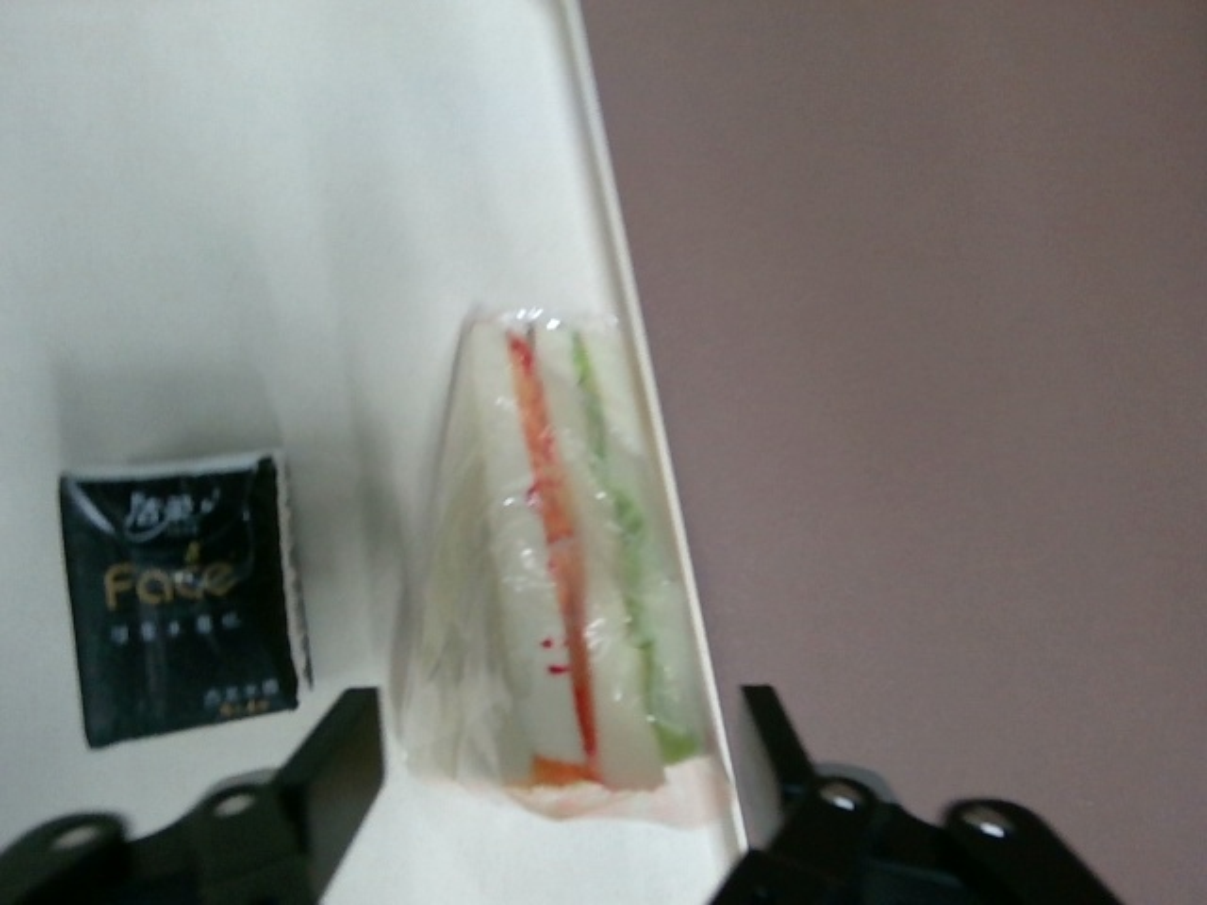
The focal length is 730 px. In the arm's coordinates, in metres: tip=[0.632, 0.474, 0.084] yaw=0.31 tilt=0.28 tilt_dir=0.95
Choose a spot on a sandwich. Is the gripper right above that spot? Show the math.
Sandwich: at (557, 604)
Going straight down, the gripper lands at: (541, 655)
Error right in the image ~ 0.005 m
Error up in the image ~ 0.013 m
Image right, in the arm's axes = (cos(yaw), sin(yaw)) = (cos(0.31), sin(0.31)) = (0.952, 0.305)
Image up, in the arm's axes = (-sin(yaw), cos(yaw)) = (-0.305, 0.952)
Move = error right * image right + error up * image up = 0.005 * (0.952, 0.305) + 0.013 * (-0.305, 0.952) = (0.001, 0.014) m
Target = tip + move = (0.632, 0.474) + (0.001, 0.014) = (0.633, 0.488) m
Length of the move = sqrt(0.001**2 + 0.014**2) = 0.014 m
Lined up (within 0.02 m)? 0.014 < 0.02, so yes
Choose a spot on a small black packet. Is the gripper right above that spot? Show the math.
Small black packet: at (180, 594)
Going straight down, the gripper lands at: (541, 655)
Error right in the image ~ -0.096 m
Error up in the image ~ 0.019 m
Image right, in the arm's axes = (cos(yaw), sin(yaw)) = (cos(0.31), sin(0.31)) = (0.952, 0.305)
Image up, in the arm's axes = (-sin(yaw), cos(yaw)) = (-0.305, 0.952)
Move = error right * image right + error up * image up = -0.096 * (0.952, 0.305) + 0.019 * (-0.305, 0.952) = (-0.097, -0.011) m
Target = tip + move = (0.632, 0.474) + (-0.097, -0.011) = (0.535, 0.463) m
Length of the move = sqrt((-0.097)**2 + (-0.011)**2) = 0.098 m
Lined up (within 0.02 m)? 0.098 >= 0.02, so no
